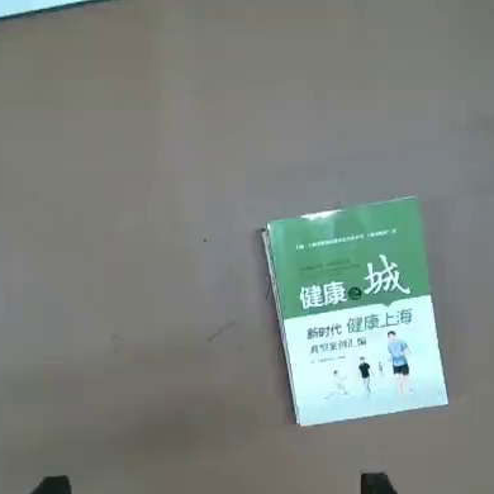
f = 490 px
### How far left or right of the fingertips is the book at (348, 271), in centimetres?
Right 12.2cm.

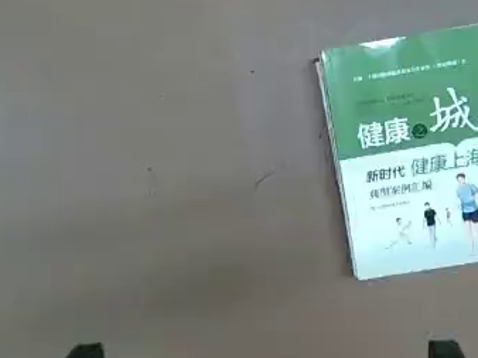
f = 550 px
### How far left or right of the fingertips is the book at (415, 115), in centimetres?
Right 12.2cm.

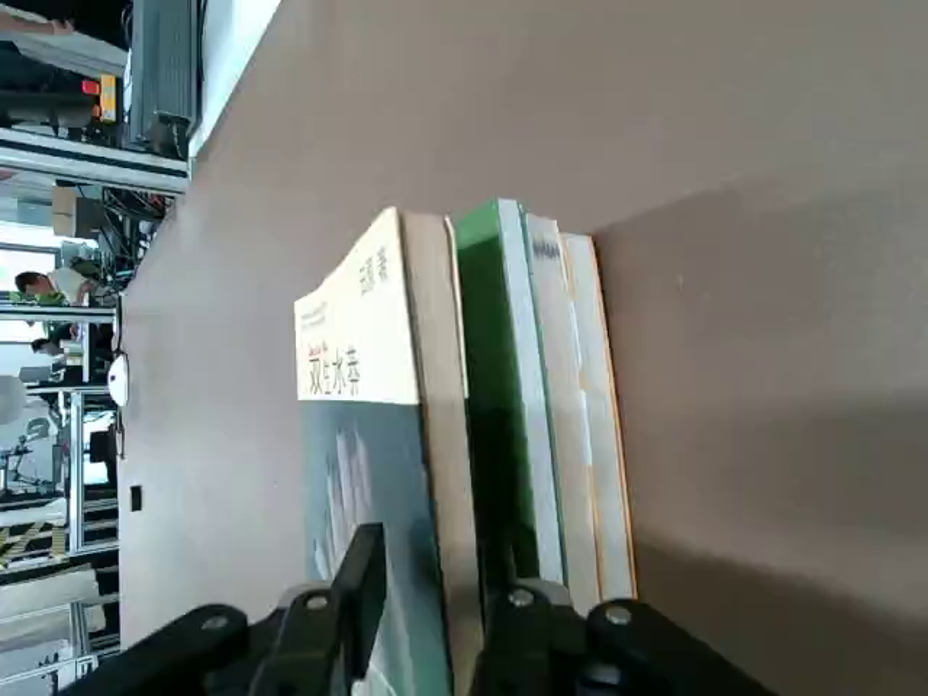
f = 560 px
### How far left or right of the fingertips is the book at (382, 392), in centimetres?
Left 1.6cm.

